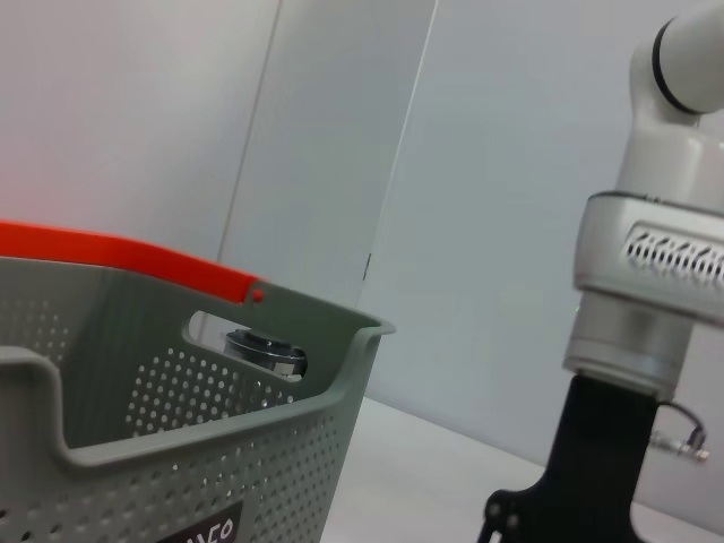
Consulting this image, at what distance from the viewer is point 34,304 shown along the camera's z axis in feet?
1.607

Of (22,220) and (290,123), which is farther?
(290,123)

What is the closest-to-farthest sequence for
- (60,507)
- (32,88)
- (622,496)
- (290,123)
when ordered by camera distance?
(60,507)
(622,496)
(32,88)
(290,123)

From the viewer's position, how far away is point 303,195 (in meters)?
0.839

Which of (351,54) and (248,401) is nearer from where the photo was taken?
(248,401)

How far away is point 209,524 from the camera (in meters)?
0.301

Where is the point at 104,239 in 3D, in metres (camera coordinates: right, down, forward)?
(-0.190, -0.028, 0.527)

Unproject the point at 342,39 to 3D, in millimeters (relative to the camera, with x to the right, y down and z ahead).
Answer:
(-15, -285, 831)

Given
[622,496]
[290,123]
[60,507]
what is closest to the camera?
[60,507]

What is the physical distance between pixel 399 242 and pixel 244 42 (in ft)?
1.510

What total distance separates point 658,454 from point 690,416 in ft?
0.203

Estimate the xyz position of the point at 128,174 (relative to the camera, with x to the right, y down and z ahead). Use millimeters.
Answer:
(-187, -84, 573)

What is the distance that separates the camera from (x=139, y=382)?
1.773ft

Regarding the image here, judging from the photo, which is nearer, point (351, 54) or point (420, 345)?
point (351, 54)

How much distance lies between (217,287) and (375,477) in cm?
31.0

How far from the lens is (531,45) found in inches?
38.92

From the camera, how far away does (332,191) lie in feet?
2.965

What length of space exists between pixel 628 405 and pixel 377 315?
676mm

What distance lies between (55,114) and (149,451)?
0.343 metres

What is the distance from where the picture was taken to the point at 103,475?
23.8 centimetres

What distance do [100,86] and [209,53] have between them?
0.130 m

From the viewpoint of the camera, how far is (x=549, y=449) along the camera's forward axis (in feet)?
3.122

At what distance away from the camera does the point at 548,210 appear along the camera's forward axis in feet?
3.187
